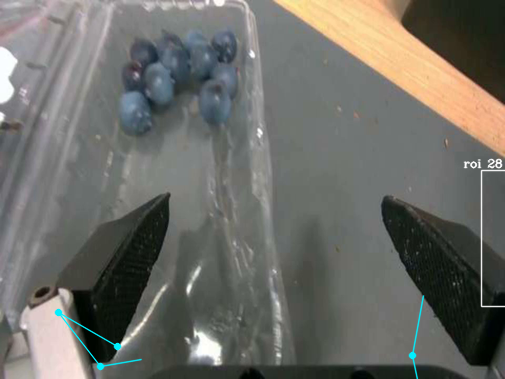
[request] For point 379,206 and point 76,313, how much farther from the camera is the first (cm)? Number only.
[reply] 12.3
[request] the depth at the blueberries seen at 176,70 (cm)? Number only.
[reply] 18.2
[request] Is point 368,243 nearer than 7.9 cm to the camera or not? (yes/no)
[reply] No.
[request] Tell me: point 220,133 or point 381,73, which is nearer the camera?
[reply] point 220,133
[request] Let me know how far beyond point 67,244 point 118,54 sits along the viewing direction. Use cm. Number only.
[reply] 6.8
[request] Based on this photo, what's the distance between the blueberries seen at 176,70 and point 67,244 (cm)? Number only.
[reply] 10.7
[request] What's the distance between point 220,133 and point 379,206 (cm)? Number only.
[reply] 12.4
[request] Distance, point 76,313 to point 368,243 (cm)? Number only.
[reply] 16.4
